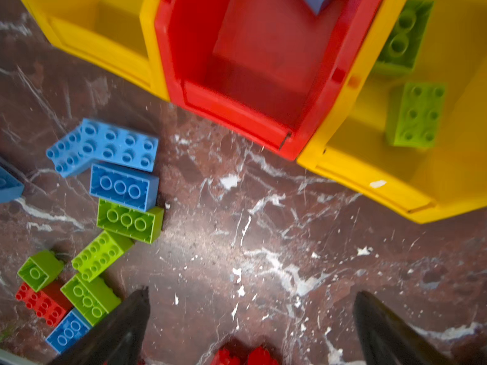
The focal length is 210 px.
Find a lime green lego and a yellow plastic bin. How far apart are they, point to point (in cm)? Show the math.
Lime green lego: pixel (42, 268), depth ≈ 25.0 cm
Yellow plastic bin: pixel (486, 50), depth ≈ 17.5 cm
Gap in the image plane ≈ 48.7 cm
Depth gap = 25.0 - 17.5 = 7.5 cm
Distance = sqrt(gap in the image plane^2 + depth gap^2) = sqrt(48.7^2 + 7.5^2) = 49.3 cm
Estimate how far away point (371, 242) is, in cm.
21.9
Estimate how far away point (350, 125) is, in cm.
19.7
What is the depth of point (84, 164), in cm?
22.7
